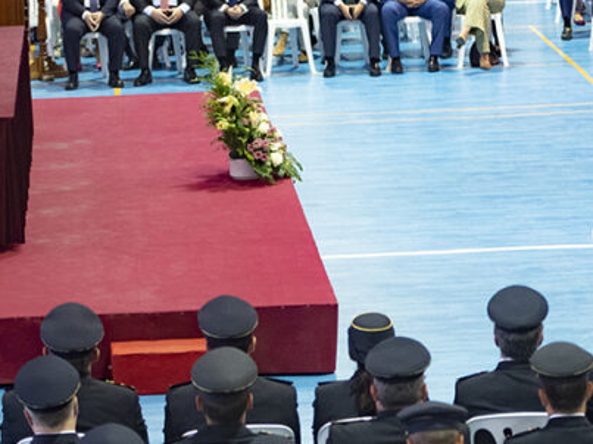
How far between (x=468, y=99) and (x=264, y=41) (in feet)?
7.58

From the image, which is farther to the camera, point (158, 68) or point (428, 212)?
point (158, 68)

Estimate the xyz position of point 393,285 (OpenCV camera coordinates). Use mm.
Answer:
(588, 388, 11681)

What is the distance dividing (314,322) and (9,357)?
5.22ft

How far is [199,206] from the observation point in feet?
41.3

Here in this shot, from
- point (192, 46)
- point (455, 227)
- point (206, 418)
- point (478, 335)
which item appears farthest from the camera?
point (192, 46)

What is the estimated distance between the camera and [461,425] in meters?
5.77

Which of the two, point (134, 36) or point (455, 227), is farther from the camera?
point (134, 36)

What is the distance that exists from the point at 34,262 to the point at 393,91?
772 centimetres

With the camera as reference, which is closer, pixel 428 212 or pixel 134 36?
pixel 428 212

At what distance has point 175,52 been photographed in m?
19.9

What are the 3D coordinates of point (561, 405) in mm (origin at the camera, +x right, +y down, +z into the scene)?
(870, 603, 6296)

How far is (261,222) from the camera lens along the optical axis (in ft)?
39.6

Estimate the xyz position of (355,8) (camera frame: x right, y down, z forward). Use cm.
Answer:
(58, -210, 1901)

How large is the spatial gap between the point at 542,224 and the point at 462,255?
0.97 metres

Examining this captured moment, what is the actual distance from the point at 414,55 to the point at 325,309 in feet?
35.1

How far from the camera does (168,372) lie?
10002 millimetres

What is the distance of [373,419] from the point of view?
21.7ft

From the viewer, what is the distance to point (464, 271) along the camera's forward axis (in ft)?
39.2

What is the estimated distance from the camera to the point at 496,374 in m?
6.98

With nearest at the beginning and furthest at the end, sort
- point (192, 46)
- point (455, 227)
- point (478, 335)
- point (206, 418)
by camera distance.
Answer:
1. point (206, 418)
2. point (478, 335)
3. point (455, 227)
4. point (192, 46)

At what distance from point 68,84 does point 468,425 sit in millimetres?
12456

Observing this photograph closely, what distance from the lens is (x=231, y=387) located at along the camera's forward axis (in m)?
6.37
